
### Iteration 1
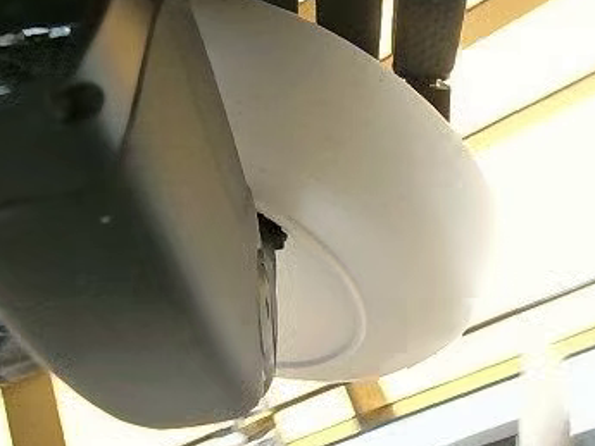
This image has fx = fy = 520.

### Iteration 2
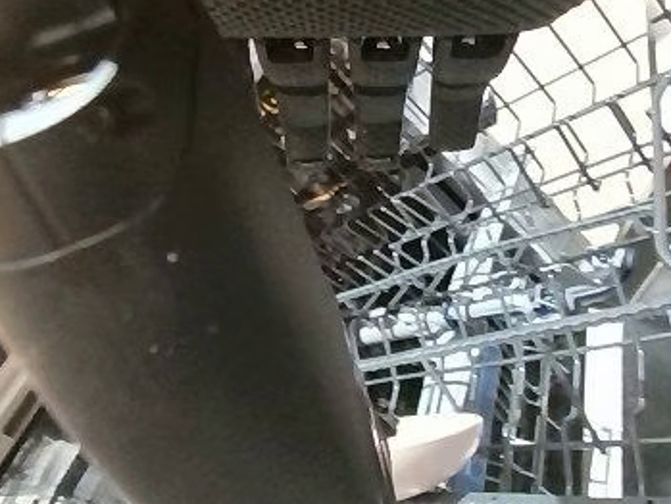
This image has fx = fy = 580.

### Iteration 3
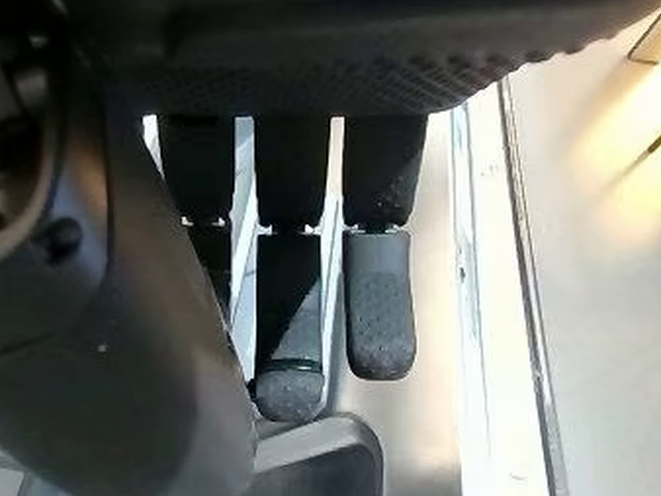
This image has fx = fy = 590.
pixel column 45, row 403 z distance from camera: 57 millimeters
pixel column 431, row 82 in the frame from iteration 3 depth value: 71 millimeters
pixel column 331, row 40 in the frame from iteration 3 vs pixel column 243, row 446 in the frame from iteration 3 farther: pixel column 243, row 446 in the frame from iteration 3
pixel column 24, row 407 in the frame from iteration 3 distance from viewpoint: 56 millimeters
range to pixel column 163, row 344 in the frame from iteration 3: 64 millimeters
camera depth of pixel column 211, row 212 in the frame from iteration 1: 65 millimeters
